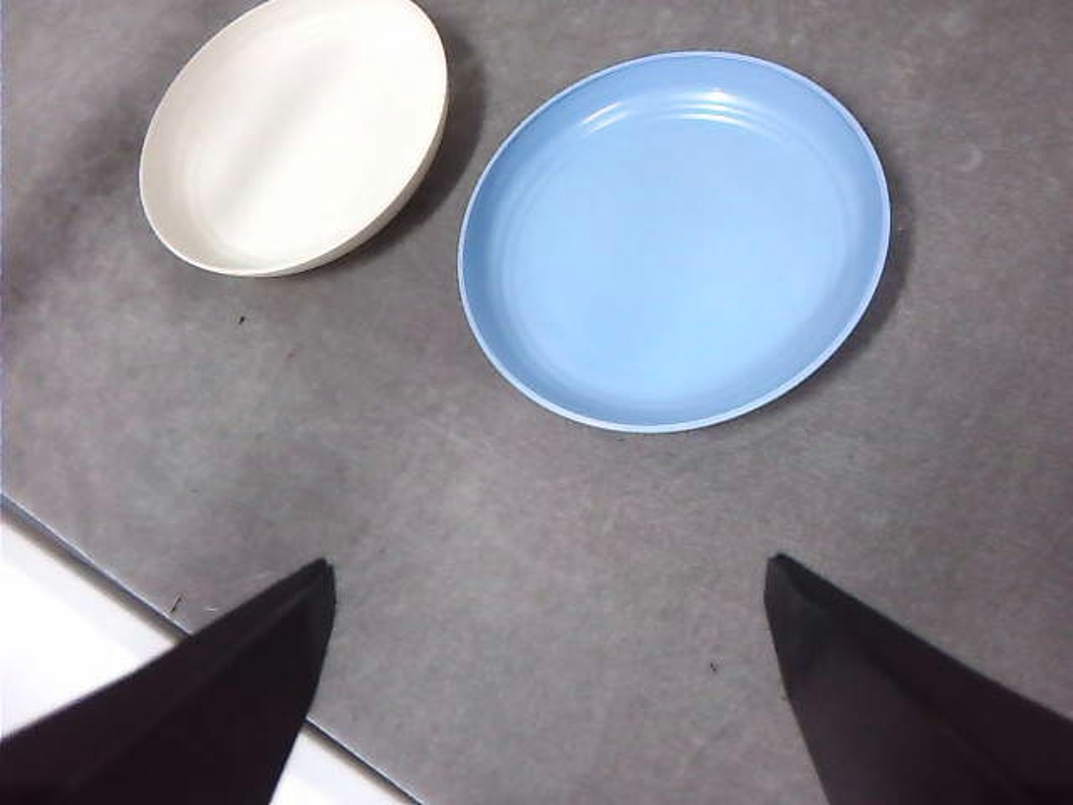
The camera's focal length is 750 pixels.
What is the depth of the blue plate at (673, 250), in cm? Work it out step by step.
Real size: about 19.6 cm
Edge pixels: (473, 327), (876, 155)
Size in the image = sqrt((876 - 473)^2 + (327 - 155)^2) = 438 px
Depth = focal length * real size / size in the image = 750 * 19.6 / 438 = 33.6 cm
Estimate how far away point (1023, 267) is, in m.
0.33
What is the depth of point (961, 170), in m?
0.35
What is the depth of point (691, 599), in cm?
32.0
